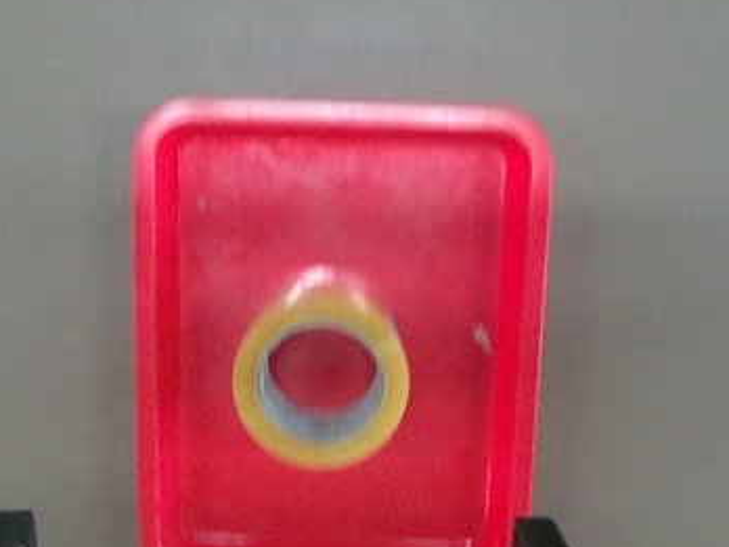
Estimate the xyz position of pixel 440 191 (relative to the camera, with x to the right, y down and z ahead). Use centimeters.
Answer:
(5.0, -5.5, 54.1)

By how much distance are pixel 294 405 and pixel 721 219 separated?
315 mm

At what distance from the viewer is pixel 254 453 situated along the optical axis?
57.3 cm

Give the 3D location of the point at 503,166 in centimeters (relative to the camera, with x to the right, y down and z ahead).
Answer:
(9.2, -7.1, 53.7)

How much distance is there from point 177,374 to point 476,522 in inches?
9.33

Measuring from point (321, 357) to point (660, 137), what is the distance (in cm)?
27.0

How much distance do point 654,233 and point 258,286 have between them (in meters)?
0.27

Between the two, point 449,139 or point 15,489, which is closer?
point 449,139

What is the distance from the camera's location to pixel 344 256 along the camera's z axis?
1.799ft

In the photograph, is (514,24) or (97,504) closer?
(514,24)

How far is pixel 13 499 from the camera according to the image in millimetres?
577

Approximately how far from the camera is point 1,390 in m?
0.56

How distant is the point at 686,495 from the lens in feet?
1.92

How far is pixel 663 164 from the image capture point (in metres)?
0.54

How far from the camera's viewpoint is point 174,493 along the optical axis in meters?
0.57

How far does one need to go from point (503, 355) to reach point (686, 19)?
25.0 cm

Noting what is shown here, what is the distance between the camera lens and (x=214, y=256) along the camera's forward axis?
0.55m

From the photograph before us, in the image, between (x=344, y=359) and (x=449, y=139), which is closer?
(x=449, y=139)

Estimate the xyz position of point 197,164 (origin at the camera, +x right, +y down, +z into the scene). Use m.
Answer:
(-0.111, -0.073, 0.534)

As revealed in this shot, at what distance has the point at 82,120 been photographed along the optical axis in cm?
52.8

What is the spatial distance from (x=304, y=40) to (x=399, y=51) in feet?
0.20
